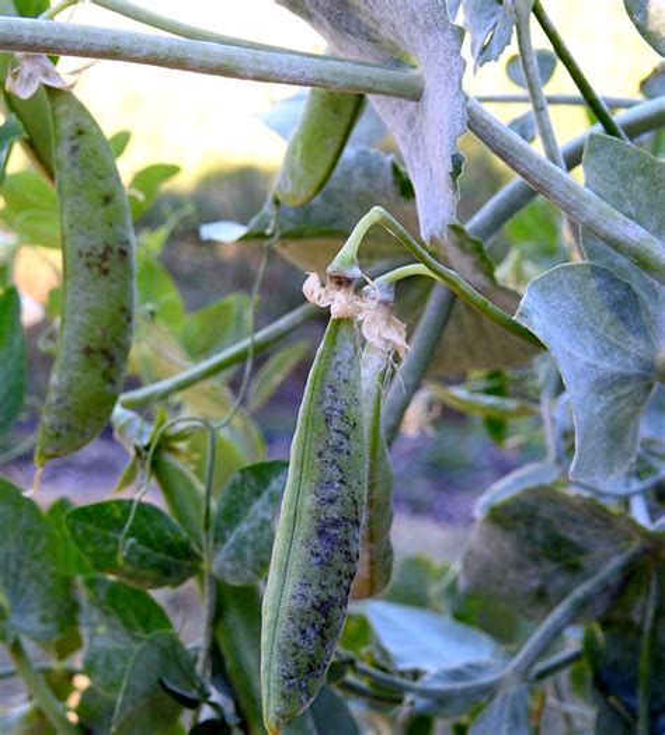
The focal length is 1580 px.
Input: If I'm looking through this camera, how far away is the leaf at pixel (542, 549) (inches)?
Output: Approximately 15.3 inches.
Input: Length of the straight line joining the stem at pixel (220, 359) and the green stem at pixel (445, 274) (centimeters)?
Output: I'd say 12.5 centimeters.
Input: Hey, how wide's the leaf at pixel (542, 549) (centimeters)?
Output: Looks like 2.9 centimeters.
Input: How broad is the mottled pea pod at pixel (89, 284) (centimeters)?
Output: The mottled pea pod at pixel (89, 284): about 1.4 centimeters.
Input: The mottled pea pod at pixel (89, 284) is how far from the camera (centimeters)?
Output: Depth: 30.7 centimeters.
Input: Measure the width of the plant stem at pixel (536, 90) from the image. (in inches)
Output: Around 0.1 inches, I'd say.
